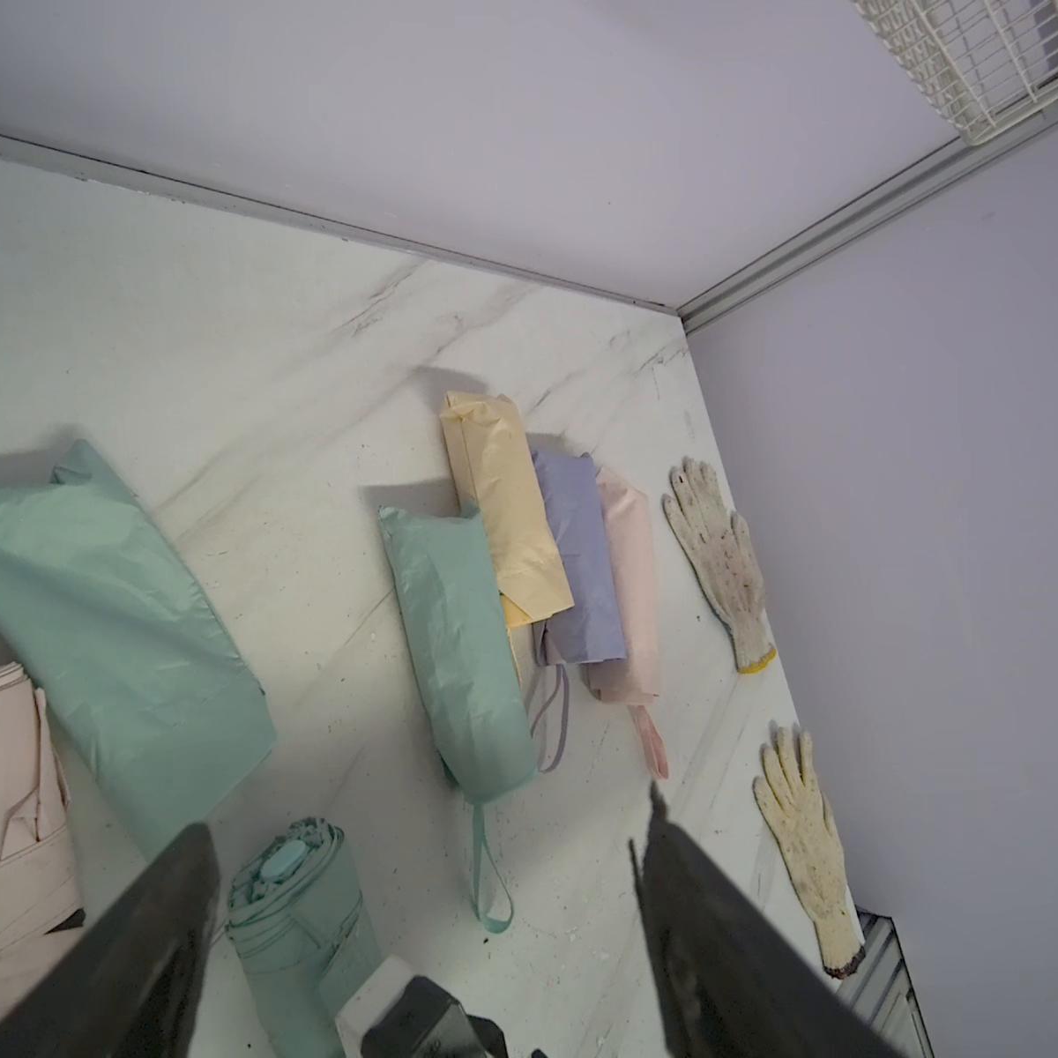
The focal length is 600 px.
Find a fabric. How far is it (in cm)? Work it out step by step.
Position in the image: (93, 600)
Endpoints: (4, 487), (225, 793)
Apparent span = √((225 - 4)² + (793 - 487)²) = 377 px
Physical span ≈ 16.7 cm
Depth = focal length · physical span / apparent span = 600 · 16.7 / 377 = 26.6 cm
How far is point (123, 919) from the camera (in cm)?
7.3
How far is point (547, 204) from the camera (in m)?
0.521
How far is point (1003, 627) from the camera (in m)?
0.597
